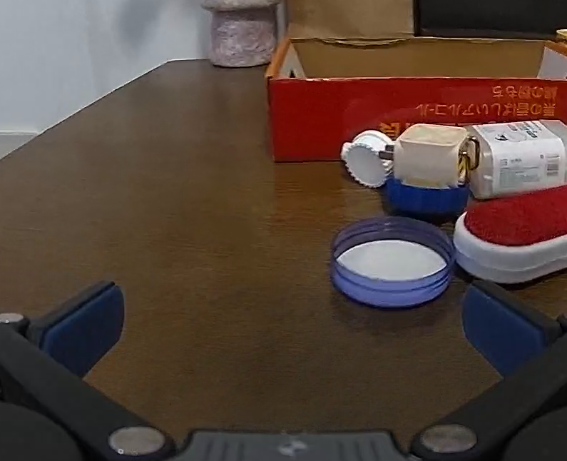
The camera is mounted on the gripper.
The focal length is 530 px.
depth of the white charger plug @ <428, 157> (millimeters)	316
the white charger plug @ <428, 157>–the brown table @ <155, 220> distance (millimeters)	183
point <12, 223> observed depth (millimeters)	352
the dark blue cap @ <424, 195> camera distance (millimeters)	318
